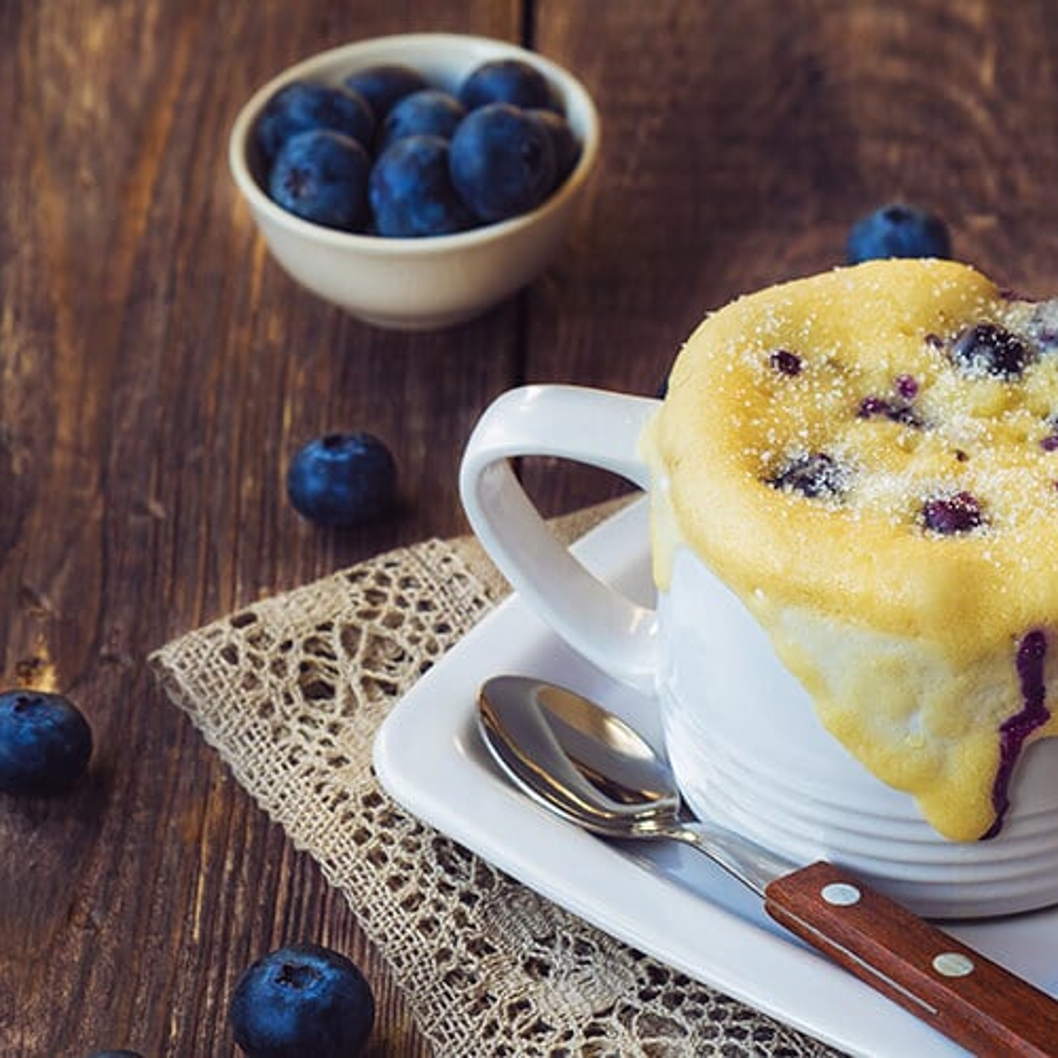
depth of the mug handle at <532, 534>
No need to be exact. Spell it out.

fifty centimetres

How much more remote from the camera is the small white bowl at <430, 259> than the blueberry juice drip at <1020, 720>? No need to be exact. Spell it out.

fourteen centimetres

Please tell me the depth of the mug cake as seen from the camera. No need to be exact. Spell it out.

forty-five centimetres

Could you estimate how much farther the bowl of blueberries at <415, 172> is from the camera than the white ceramic mug at <771, 712>? No need to be exact. Spell it out.

thirteen centimetres

Is the surface at <309, 855> more in the foreground than the surface at <491, 81>?

yes

Which is at less depth: the surface at <862, 671> or the surface at <735, 252>?

the surface at <862, 671>

